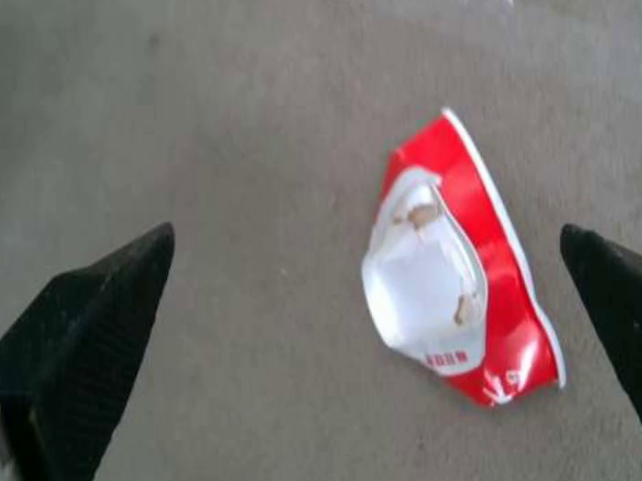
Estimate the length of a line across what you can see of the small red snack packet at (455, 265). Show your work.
True size ≈ 12.4 cm
Edge pixels: (367, 301), (518, 241)
Size in pixels = sqrt((518 - 367)^2 + (301 - 241)^2) = 162 px
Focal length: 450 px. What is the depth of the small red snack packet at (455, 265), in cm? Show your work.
Distance = focal length * true size / size in pixels = 450 * 12.4 / 162 = 34.4 cm
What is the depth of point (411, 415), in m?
0.334
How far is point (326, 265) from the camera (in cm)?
37.5
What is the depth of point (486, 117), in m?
0.409
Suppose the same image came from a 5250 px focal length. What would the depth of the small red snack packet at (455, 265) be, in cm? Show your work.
Distance = focal length * true size / size in pixels = 5250 * 12.4 / 162 = 401.9 cm
